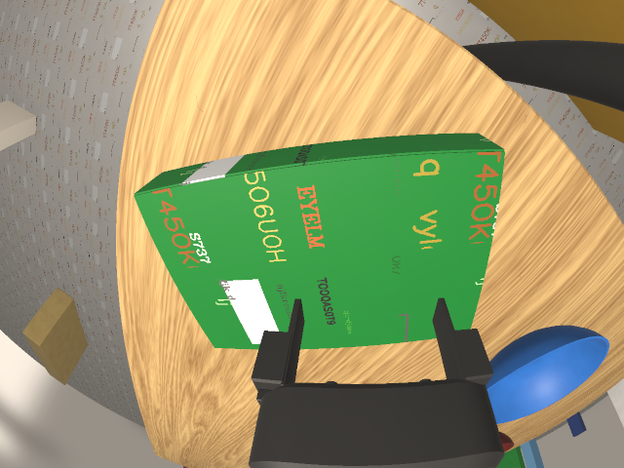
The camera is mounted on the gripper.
Query: is the bowl located at (543, 372) more distant from the lens than the surface at (75, 343)
A: Yes B: No
Result: B
Query: Range to the surface at (416, 184)?
A: 26.9cm B: 12.8cm C: 6.1cm D: 56.7cm
Result: B
Query: How far does the camera sit from the book located at (331, 237)?
A: 29.2cm B: 113.4cm C: 14.8cm D: 57.5cm
Result: C
Query: Which one is deeper in the image, the surface at (147, 85) or the surface at (560, 260)?
A: the surface at (147, 85) B: the surface at (560, 260)
Result: B
Query: Tell me the distance from the viewpoint to the surface at (353, 356).
A: 8.6cm B: 4.9cm C: 14.9cm D: 25.9cm
Result: D
Query: Say the depth of the surface at (448, 108).
A: 13.6cm B: 7.0cm C: 3.6cm D: 1.9cm
Result: A
